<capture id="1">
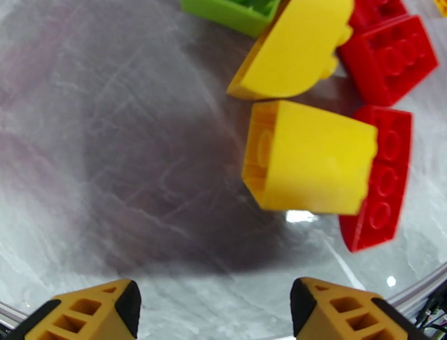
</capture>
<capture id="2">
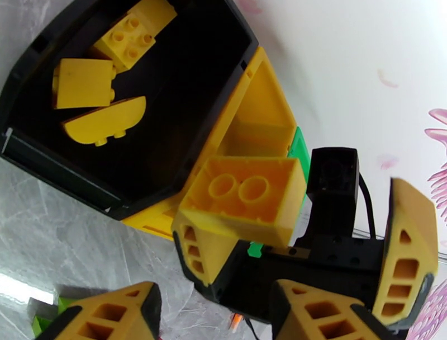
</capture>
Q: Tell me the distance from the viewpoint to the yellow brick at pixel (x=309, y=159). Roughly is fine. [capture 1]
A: 65 millimeters
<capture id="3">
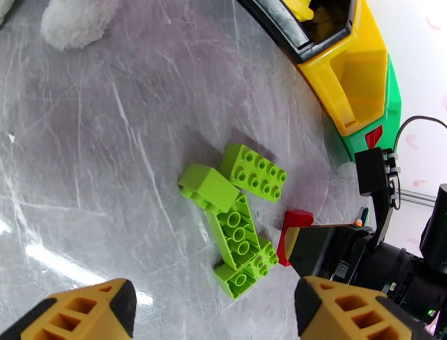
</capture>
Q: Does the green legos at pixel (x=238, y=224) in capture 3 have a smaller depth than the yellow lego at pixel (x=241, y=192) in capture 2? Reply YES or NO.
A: NO
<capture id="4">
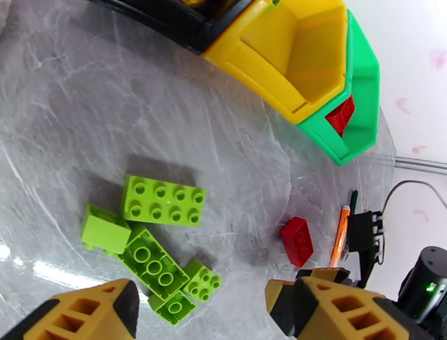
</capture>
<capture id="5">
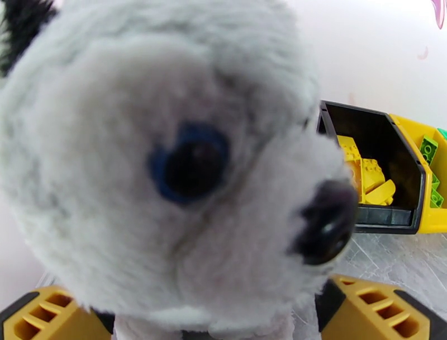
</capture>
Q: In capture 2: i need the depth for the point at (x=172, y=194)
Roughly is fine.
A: 145 millimeters
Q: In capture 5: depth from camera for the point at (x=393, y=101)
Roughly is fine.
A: 336 millimeters
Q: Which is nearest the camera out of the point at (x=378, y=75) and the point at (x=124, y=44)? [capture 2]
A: The point at (x=124, y=44)
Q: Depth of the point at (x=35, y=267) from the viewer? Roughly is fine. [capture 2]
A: 137 millimeters
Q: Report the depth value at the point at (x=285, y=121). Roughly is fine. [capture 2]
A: 253 millimeters
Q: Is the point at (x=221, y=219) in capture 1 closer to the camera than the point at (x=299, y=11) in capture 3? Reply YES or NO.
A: YES
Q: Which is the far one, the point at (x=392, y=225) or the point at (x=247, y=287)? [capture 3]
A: The point at (x=392, y=225)
